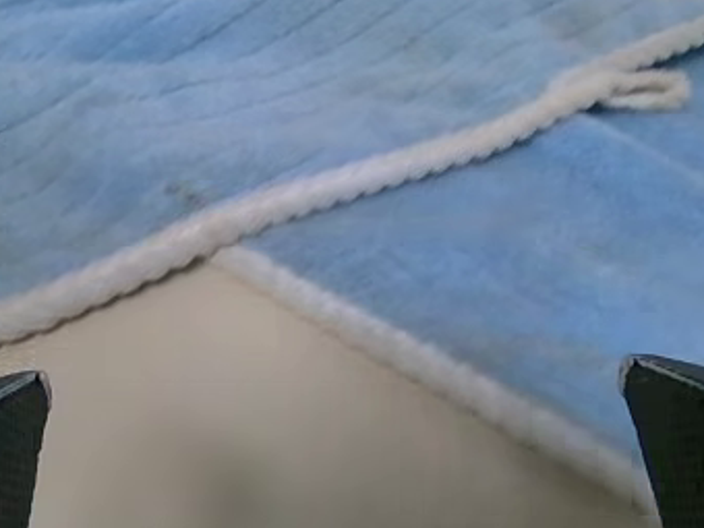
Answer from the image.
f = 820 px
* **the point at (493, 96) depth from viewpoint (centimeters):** 26.5
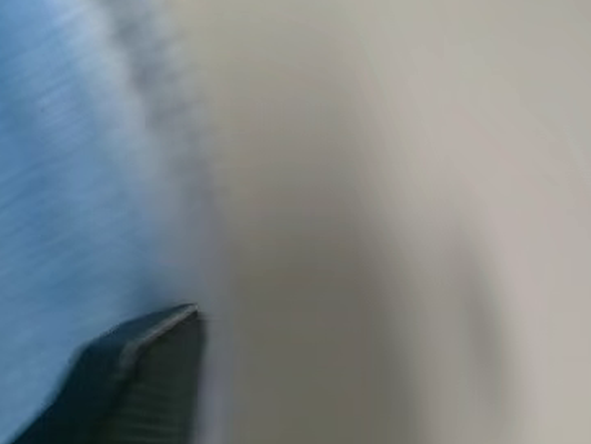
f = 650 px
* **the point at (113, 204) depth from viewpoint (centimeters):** 10.8
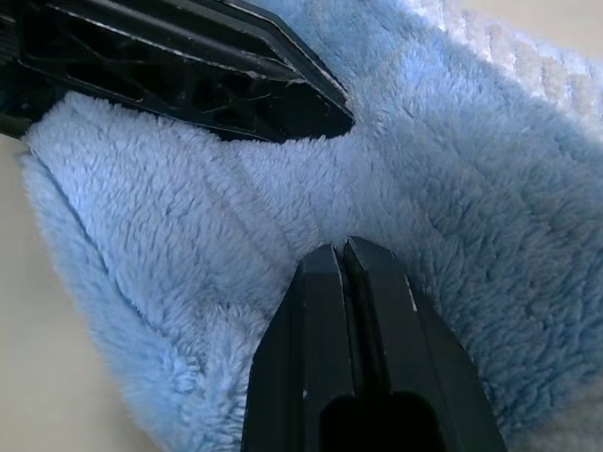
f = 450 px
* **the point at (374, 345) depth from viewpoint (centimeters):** 6.3
